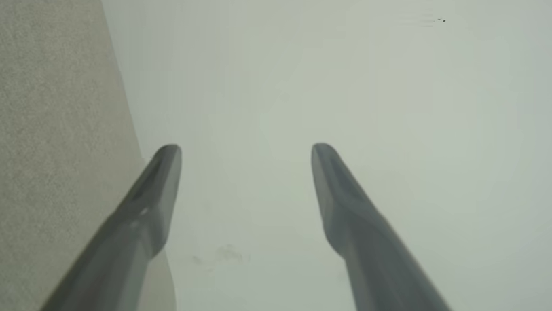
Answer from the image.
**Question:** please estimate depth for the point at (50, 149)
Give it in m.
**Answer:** ~0.231 meters

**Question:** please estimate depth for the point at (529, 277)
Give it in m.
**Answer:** ~1.104 meters

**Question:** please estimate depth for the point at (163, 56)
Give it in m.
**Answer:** ~0.569 meters

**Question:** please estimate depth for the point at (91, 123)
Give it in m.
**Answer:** ~0.291 meters

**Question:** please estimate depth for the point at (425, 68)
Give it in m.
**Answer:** ~0.634 meters

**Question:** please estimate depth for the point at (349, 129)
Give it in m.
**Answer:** ~0.706 meters

